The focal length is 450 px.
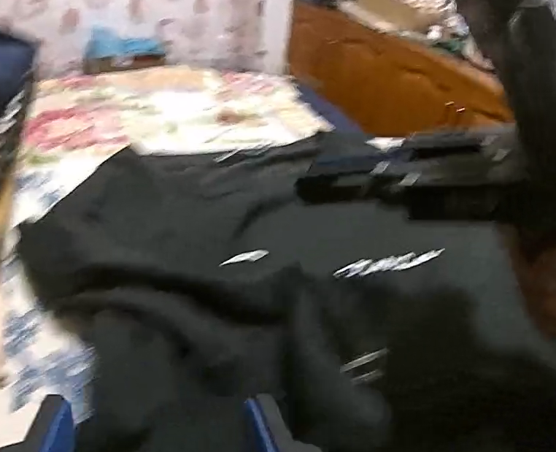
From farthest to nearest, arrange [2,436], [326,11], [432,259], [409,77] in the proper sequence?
1. [326,11]
2. [409,77]
3. [432,259]
4. [2,436]

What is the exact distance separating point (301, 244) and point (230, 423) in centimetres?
14.6

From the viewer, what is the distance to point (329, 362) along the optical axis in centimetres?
22.0

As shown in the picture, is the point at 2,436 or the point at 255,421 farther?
the point at 2,436

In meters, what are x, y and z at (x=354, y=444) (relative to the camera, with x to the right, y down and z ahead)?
(0.039, 0.096, 0.187)

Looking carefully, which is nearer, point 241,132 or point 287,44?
point 241,132

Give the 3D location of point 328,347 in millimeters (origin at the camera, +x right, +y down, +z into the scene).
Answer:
(28, 63, 231)

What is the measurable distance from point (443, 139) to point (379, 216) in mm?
118

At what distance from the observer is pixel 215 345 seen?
0.212m

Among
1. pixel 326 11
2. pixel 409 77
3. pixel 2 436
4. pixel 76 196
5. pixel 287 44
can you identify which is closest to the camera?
pixel 2 436

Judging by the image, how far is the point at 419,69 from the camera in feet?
5.313

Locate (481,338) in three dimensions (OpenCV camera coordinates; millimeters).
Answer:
(137, 66, 267)

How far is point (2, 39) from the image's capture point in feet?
0.878

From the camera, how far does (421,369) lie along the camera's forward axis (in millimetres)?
234

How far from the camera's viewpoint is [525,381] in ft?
0.811

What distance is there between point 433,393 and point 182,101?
1.162m

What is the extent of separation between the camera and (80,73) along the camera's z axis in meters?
1.842

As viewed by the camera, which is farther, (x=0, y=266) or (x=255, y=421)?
(x=0, y=266)

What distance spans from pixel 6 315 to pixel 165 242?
0.101 meters

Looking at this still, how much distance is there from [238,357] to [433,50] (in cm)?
179.5

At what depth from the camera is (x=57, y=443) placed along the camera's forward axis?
8.2 cm

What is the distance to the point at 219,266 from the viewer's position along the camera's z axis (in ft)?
0.856

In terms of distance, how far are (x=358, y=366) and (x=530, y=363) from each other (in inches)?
5.41
